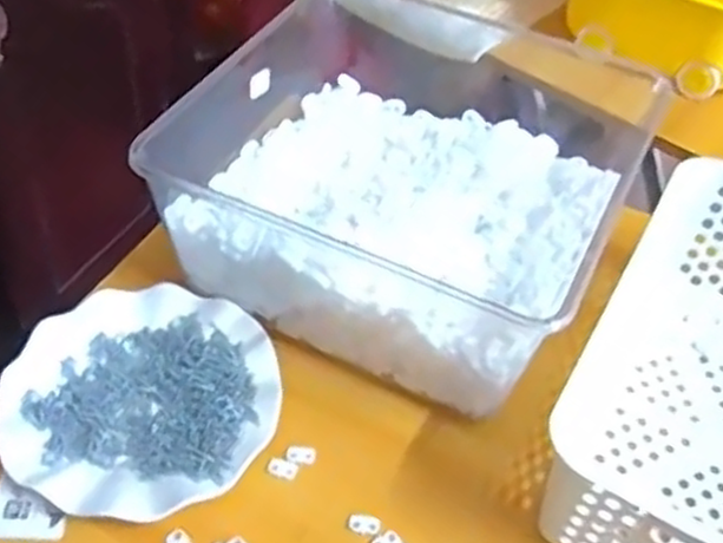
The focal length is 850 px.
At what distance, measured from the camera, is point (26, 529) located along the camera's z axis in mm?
515

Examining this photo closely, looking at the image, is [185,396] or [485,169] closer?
[185,396]

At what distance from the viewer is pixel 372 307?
54.4 centimetres

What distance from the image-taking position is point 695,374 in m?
0.637

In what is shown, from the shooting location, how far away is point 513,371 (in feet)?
1.751

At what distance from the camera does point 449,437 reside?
1.927 feet

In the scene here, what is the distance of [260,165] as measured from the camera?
66.6cm

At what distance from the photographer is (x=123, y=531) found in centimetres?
51.7

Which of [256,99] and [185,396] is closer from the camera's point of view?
[185,396]

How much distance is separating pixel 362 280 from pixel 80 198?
563 millimetres

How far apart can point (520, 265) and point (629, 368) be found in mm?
116

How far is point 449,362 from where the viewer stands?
54.7 centimetres

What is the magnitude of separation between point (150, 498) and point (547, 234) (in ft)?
1.110

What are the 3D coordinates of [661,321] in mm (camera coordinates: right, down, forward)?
(230, 39, 667)

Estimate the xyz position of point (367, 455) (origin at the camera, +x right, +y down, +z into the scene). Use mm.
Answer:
(3, 124, 573)

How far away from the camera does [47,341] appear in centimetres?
58.9

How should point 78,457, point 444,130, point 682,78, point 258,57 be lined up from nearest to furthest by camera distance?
point 78,457
point 258,57
point 444,130
point 682,78

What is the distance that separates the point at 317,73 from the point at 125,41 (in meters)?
0.322

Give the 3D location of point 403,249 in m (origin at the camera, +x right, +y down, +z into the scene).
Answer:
(0.029, -0.015, 0.600)

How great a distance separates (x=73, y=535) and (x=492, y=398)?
281mm

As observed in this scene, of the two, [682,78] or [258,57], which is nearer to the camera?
[258,57]

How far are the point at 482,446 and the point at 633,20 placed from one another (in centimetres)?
50.5

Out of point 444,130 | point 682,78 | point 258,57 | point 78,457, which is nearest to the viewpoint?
point 78,457
